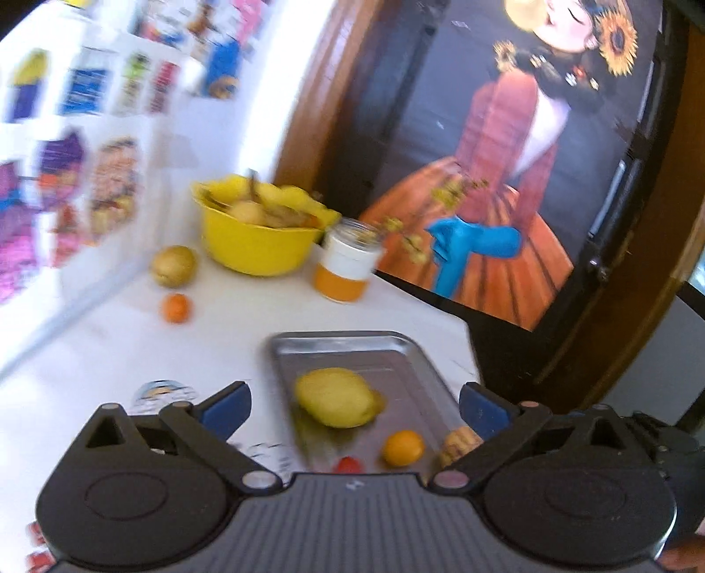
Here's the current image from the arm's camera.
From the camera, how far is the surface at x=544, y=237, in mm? Roughly 738 mm
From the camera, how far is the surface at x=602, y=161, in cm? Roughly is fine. Roughly 61 cm
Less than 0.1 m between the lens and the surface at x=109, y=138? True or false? False
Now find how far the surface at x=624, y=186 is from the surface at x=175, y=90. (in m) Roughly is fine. Roughly 1.02 m
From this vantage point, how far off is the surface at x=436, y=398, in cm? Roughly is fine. Roughly 36 cm
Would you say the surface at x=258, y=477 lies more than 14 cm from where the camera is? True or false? False
